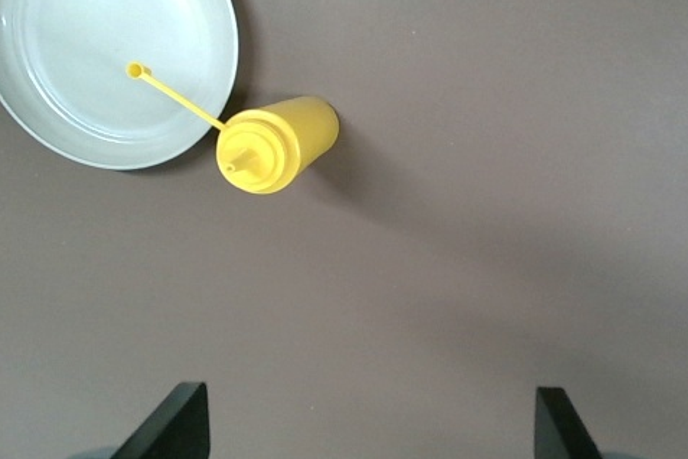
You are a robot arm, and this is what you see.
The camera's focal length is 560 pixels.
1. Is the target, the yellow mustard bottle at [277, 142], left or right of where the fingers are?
left
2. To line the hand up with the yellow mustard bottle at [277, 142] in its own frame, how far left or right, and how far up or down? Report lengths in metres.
left by 0.06 metres and up by 0.07 metres
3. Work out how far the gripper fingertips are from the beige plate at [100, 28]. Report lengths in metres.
roughly 0.40 metres
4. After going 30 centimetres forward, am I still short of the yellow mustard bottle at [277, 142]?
no
